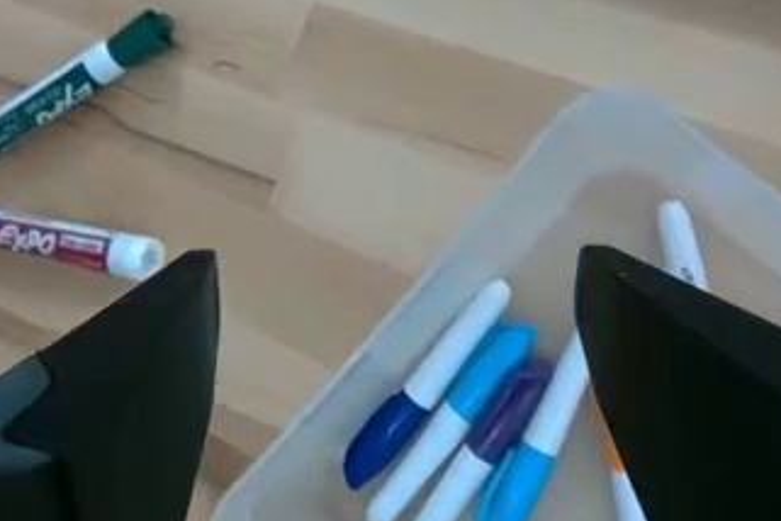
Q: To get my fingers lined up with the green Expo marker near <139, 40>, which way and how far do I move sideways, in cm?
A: 9.4 centimetres to the left.
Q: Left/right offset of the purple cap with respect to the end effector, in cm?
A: 4.4 centimetres to the right.
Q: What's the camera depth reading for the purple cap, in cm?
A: 26.1 centimetres.
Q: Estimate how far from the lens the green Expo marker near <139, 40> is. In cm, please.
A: 33.6 centimetres.
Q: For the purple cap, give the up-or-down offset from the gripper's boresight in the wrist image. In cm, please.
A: 11.7 centimetres down.
